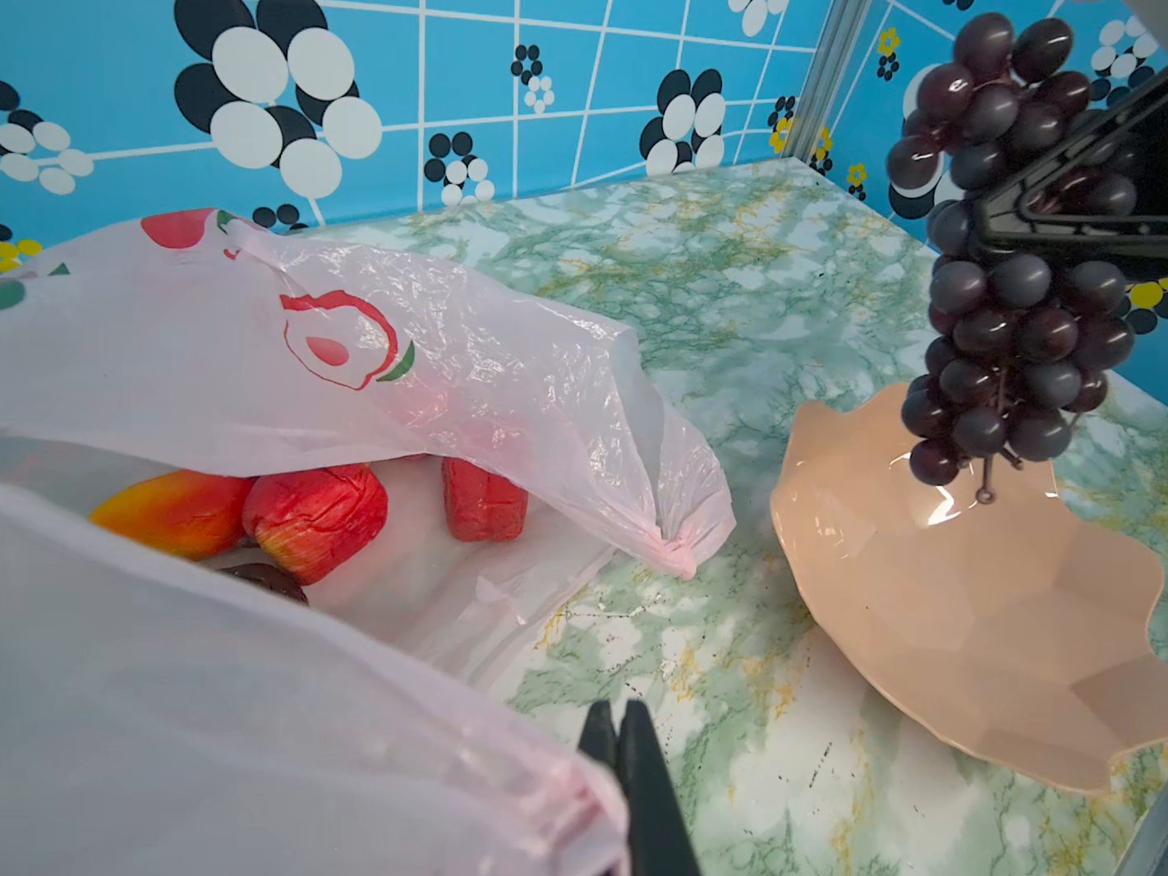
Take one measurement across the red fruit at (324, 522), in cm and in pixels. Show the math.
True size ≈ 5.3 cm
Edge pixels: (289, 473), (349, 557)
Size in the image = sqrt((349 - 289)^2 + (557 - 473)^2) = 103 px
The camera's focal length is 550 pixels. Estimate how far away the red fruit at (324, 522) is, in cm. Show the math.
Distance from the camera = focal length * true size / size in the image = 550 * 5.3 / 103 = 28.3 cm
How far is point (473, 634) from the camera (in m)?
0.319
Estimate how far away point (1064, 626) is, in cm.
35.5
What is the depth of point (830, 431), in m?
0.403
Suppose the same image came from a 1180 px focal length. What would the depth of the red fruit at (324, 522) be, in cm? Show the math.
Distance from the camera = focal length * true size / size in the image = 1180 * 5.3 / 103 = 60.7 cm
